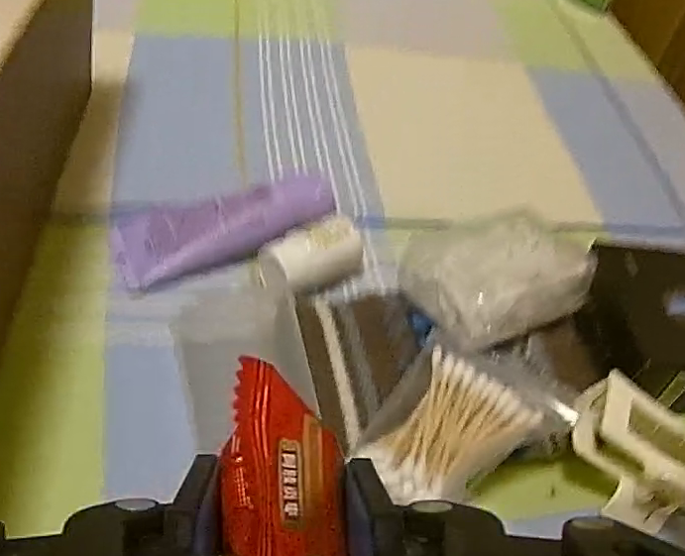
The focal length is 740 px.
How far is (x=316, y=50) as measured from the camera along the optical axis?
501 millimetres

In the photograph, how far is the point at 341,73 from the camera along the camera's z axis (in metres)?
0.488

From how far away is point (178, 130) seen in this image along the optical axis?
41.5cm

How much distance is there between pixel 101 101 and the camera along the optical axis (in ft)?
1.367

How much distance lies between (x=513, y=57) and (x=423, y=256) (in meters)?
0.295

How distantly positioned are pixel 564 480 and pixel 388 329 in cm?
10.6

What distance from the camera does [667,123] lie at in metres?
0.550

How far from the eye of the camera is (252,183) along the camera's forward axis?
398mm

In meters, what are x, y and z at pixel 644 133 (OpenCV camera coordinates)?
(0.235, -0.112, 0.531)

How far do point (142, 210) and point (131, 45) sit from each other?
15.8 centimetres

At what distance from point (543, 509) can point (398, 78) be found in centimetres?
31.2

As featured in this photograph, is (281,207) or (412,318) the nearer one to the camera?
(412,318)

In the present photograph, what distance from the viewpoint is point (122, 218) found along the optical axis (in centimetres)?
36.1

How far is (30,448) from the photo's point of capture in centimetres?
26.9

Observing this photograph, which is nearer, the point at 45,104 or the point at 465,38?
the point at 45,104

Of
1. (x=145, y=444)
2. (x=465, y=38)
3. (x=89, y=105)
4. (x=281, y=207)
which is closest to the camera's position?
(x=145, y=444)

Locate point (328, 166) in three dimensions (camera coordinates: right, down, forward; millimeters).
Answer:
(-8, -64, 420)

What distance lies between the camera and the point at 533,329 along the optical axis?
0.341 m

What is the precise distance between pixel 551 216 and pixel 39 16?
309 millimetres

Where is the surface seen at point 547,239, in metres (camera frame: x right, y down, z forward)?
(0.100, -0.019, 0.350)

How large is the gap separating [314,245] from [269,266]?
24 millimetres

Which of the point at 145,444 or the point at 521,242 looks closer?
the point at 145,444

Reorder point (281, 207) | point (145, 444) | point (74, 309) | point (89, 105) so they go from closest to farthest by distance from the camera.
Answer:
point (145, 444), point (74, 309), point (281, 207), point (89, 105)
